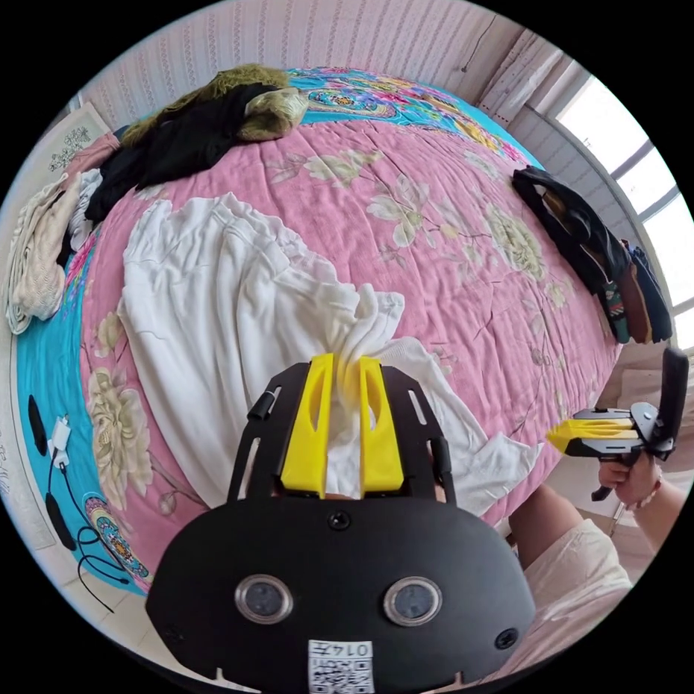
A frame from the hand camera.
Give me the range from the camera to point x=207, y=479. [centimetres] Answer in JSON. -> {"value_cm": 14.7}
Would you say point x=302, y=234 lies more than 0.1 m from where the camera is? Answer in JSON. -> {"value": true}
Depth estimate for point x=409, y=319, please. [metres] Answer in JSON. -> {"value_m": 0.224}
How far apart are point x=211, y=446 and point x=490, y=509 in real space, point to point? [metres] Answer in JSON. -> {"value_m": 0.364}
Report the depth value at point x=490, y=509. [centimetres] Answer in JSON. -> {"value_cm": 20.0}
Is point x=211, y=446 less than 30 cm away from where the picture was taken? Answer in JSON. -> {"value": true}
